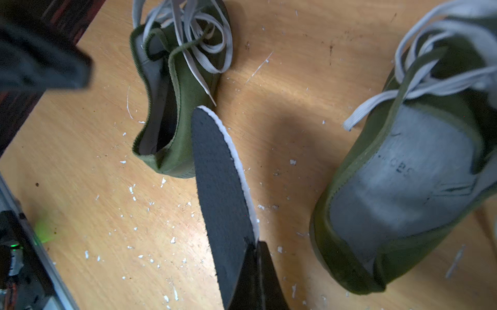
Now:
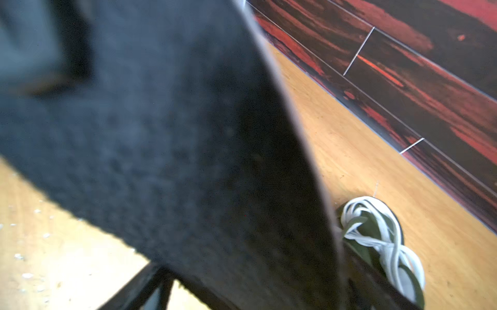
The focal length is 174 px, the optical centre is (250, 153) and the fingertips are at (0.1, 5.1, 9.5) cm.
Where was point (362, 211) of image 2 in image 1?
[435, 43]
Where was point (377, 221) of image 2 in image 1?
[470, 40]
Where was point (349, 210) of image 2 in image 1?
[409, 55]
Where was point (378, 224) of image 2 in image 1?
[474, 44]
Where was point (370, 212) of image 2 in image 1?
[453, 34]
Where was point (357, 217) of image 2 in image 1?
[423, 56]
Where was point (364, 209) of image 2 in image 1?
[439, 37]
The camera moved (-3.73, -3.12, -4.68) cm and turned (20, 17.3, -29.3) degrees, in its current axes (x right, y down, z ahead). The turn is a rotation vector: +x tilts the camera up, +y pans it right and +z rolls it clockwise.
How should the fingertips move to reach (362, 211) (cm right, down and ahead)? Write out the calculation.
In image 1: (435, 43)
Lens distortion: small, but non-square pixels can throw off triangulation
Estimated depth ≈ 22.9 cm
Right of the camera ≈ 14.8 cm
Down from the camera ≈ 7.1 cm
Offset = (right, down, depth) − fingertips = (14.8, 7.1, 22.9) − (0.1, 5.1, 9.5) = (14.7, 2.0, 13.4) cm
Between the fingers? no
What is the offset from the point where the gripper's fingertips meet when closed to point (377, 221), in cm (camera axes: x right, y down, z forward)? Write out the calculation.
In image 1: (470, 40)
Lens distortion: small, but non-square pixels can throw off triangulation
Estimated depth ≈ 22.0 cm
Right of the camera ≈ 16.1 cm
Down from the camera ≈ 8.0 cm
Offset = (right, down, depth) − fingertips = (16.1, 8.0, 22.0) − (0.1, 5.1, 9.5) = (16.0, 2.9, 12.5) cm
Between the fingers? no
